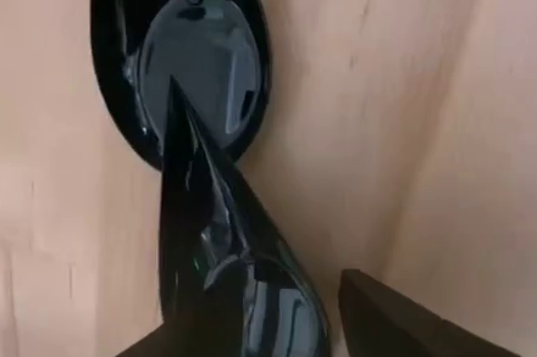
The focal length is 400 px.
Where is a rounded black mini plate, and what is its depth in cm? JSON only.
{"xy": [191, 39], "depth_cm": 8.7}
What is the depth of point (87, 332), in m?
0.140
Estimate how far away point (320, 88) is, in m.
0.094
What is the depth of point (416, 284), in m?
0.097
